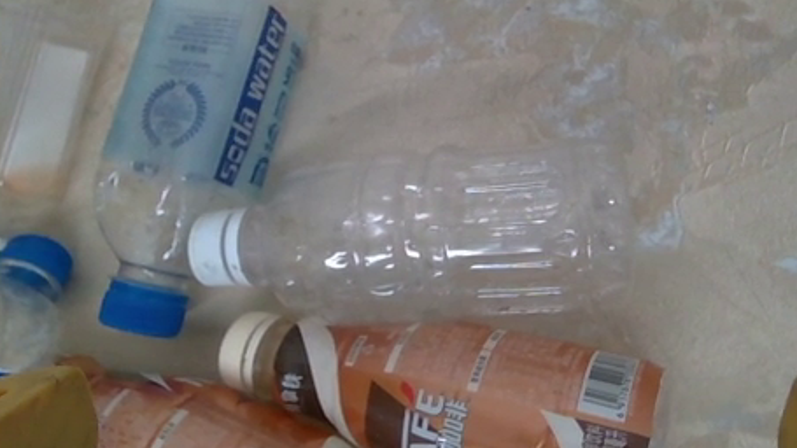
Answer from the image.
Input: From the camera's spot, on which side of the white cap located at x=212, y=245 should I tell someone to look for the white-capped bottle located at x=449, y=231, left or right?
Output: Right
Input: If x runs from the photo's left edge rightward, is the white-capped bottle located at x=449, y=231's x minus the blue-capped bottle located at x=219, y=56's x positive?
Output: Yes
